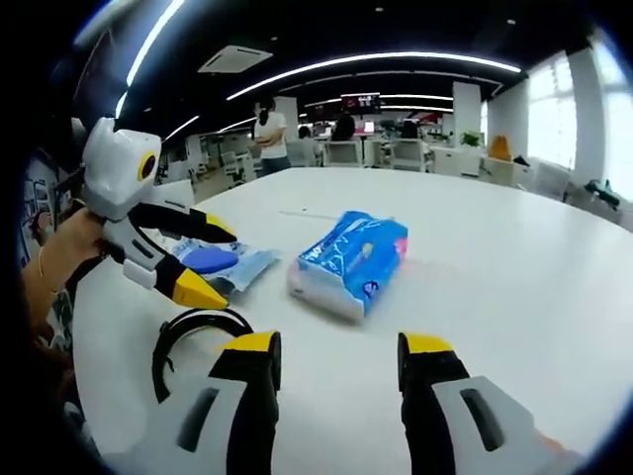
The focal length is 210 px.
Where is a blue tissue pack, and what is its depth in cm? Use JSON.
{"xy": [341, 272], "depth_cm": 18.1}
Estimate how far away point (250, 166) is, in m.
3.596
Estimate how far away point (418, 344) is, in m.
0.089
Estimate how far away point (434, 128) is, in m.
4.254
